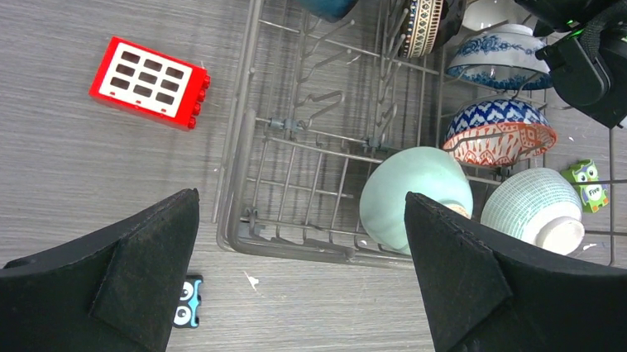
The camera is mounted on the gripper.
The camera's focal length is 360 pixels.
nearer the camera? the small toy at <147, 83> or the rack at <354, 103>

That would be the small toy.

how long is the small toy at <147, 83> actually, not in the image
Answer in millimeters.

About 98 millimeters.

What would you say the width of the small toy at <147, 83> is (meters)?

Just about 0.066 meters.

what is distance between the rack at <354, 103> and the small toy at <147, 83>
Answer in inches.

I'd say 9.3 inches.

